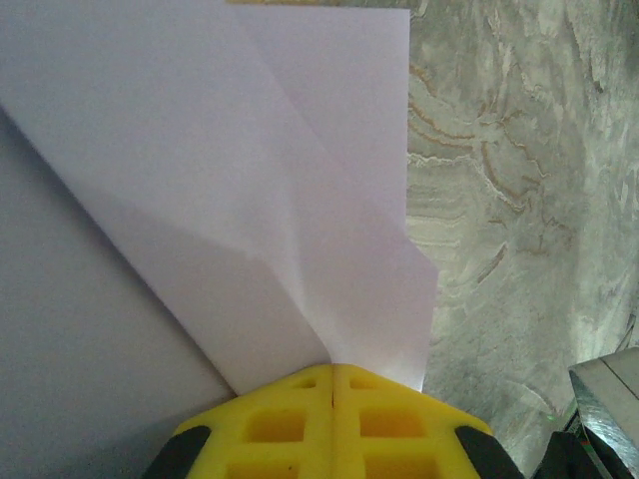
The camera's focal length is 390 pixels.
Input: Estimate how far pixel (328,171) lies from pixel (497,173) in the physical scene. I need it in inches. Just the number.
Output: 3.3
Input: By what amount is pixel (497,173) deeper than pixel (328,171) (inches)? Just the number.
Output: 2.4
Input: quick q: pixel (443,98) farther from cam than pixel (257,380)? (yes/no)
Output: Yes
